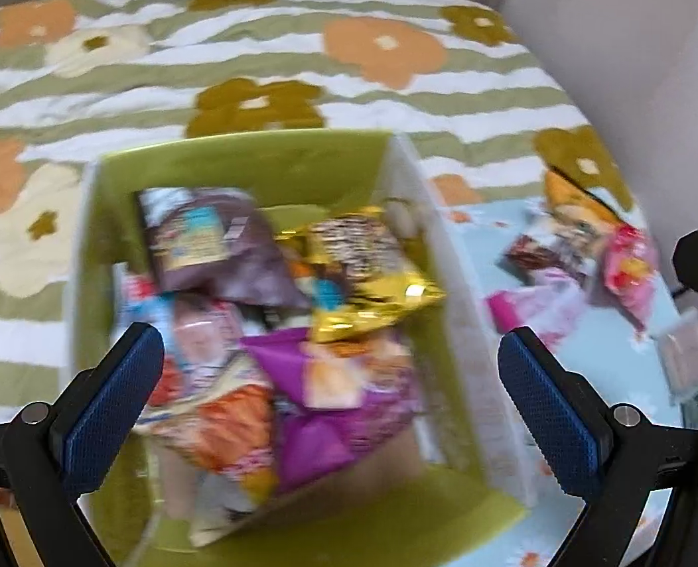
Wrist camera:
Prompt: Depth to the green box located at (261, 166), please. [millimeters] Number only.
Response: 316

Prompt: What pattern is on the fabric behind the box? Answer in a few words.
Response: Stripes with large flowers

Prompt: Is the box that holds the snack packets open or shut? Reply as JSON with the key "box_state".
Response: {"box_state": "open"}

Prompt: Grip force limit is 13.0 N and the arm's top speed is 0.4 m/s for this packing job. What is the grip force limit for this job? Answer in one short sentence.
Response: The grip force limit is 13.0 N.

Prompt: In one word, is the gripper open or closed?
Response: Open

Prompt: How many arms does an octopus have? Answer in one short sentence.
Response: An octopus has eight arms.

